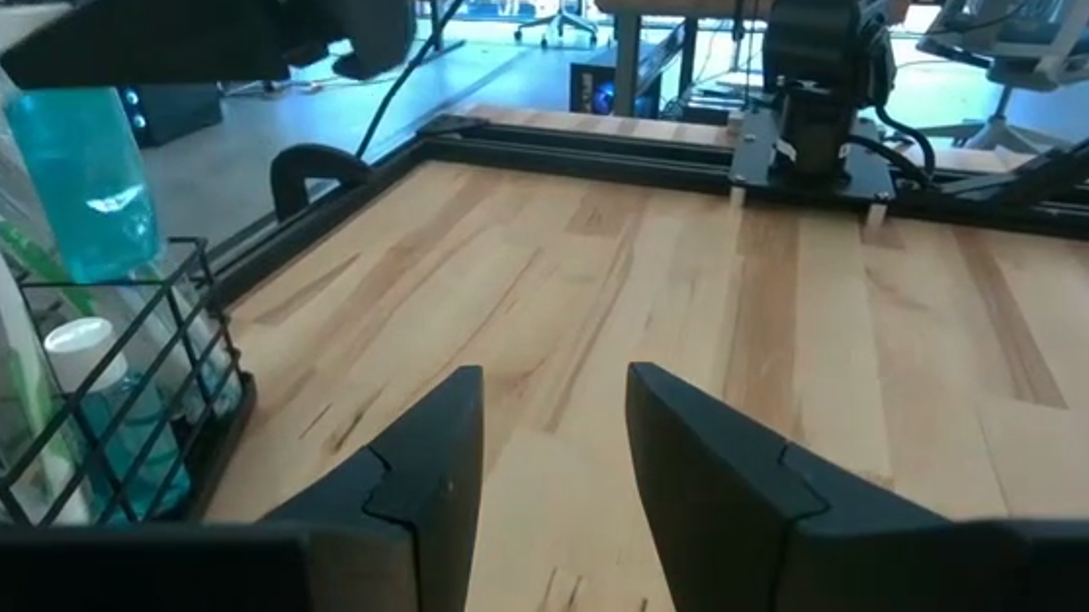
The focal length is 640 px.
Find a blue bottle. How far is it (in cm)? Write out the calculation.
Pixel: (71, 124)
Endpoints: (57, 91), (124, 276)
Apparent size = sqrt((124 - 57)**2 + (276 - 91)**2) = 197 px
Actual size ~ 6.6 cm
Depth = focal length * actual size / apparent size = 640 * 6.6 / 197 = 21.4 cm
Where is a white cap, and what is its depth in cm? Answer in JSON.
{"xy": [79, 341], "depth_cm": 23.0}
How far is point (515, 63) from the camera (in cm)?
417.7
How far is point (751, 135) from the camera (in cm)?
60.3
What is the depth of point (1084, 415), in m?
0.32
